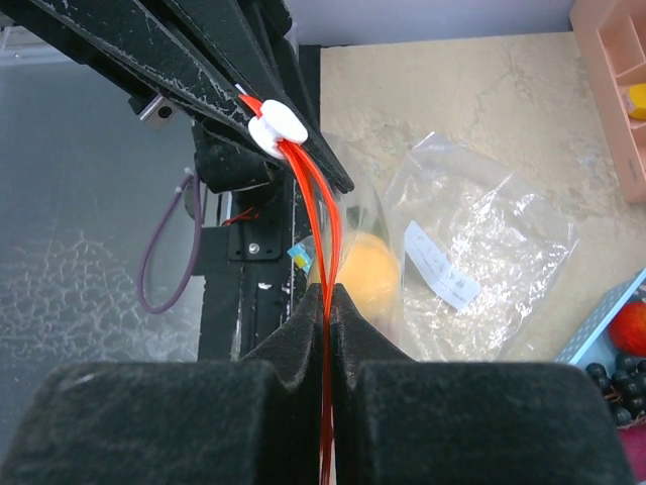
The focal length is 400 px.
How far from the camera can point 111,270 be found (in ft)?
1.695

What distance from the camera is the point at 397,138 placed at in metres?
0.554

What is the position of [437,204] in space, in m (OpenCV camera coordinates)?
(0.136, -0.055, 0.501)

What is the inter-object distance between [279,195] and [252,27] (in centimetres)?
38.0

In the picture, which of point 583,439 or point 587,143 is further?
point 587,143

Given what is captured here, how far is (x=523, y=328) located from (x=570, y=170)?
226 mm

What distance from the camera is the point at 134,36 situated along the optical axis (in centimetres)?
11.2

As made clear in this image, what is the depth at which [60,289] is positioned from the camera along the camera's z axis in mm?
513

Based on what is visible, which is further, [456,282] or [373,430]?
[456,282]

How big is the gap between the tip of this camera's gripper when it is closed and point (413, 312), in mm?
335

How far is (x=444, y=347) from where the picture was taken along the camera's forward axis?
1.474ft

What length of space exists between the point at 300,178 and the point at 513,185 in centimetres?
44.3

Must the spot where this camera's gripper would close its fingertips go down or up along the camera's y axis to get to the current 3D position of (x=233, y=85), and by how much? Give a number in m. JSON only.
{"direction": "up", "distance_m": 0.066}

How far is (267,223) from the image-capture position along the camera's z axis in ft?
1.686

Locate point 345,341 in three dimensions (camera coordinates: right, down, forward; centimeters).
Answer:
(0.4, 2.1, 8.9)

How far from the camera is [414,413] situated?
3.2 cm

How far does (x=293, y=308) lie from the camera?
0.487 meters

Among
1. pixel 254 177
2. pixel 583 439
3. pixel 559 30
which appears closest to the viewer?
pixel 583 439

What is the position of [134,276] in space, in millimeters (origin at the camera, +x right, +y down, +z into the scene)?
(-253, 37, 511)

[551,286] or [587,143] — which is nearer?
[551,286]

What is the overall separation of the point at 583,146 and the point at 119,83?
22.33 inches

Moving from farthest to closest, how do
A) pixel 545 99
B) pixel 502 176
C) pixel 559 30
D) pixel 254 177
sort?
pixel 559 30 > pixel 545 99 > pixel 502 176 > pixel 254 177

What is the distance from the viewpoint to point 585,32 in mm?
561

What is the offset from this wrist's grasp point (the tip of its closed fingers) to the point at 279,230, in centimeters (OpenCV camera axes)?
(-6.4, -3.8, 36.0)

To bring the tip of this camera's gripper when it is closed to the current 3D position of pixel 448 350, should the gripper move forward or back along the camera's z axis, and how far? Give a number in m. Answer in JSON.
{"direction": "forward", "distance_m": 0.299}

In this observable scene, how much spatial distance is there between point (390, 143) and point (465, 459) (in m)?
0.552

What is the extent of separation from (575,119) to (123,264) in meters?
0.642
